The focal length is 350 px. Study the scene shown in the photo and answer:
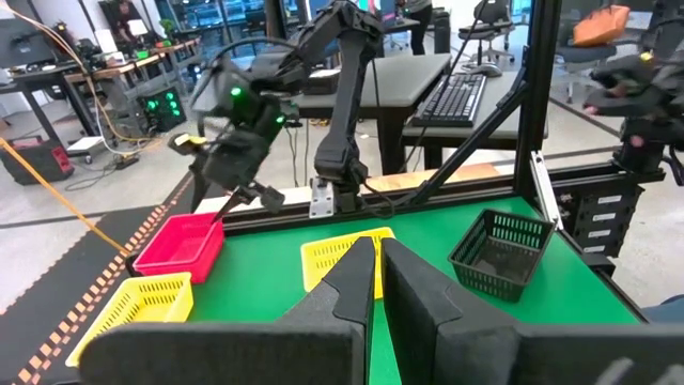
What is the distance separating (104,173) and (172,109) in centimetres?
134.2

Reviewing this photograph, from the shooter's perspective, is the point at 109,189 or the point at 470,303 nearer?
the point at 470,303

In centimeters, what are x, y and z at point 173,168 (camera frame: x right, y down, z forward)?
(-163.0, -26.0, 328.2)

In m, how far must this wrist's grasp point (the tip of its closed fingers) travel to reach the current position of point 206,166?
0.39

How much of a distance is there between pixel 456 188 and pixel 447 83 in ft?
1.74

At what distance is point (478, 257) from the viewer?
22.62 inches

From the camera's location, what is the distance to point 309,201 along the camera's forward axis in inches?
30.83

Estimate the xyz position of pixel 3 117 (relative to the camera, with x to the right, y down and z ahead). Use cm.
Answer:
(-339.4, -78.2, 341.4)

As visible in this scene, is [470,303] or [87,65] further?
[87,65]

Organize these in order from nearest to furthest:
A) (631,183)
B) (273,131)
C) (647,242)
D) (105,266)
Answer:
(273,131) < (631,183) < (647,242) < (105,266)

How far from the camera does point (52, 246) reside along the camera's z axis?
7.657 ft

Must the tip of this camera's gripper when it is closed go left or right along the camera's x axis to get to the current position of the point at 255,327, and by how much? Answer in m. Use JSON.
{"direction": "left", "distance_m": 0.019}

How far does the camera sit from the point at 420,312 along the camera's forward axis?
65mm

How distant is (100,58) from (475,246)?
476.8cm

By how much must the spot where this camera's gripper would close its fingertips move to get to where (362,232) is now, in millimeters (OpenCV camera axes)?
(22, 47, 516)

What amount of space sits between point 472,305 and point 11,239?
3461 mm

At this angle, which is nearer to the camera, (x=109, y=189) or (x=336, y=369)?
(x=336, y=369)

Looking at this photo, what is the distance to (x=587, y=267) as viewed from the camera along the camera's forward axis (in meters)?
0.52

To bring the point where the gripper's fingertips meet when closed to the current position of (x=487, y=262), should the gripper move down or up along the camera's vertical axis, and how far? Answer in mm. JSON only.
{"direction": "down", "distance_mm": 90}

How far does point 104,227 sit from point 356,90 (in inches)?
101.37

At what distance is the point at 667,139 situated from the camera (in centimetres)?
63.7

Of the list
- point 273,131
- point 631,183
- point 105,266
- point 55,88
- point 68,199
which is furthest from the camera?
point 55,88

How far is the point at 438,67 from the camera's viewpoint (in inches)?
47.75

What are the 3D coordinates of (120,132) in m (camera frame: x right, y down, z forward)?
(-2.688, -0.762, 4.104)

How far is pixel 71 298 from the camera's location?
185.3cm

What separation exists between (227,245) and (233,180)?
0.926ft

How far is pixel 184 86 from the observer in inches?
202.11
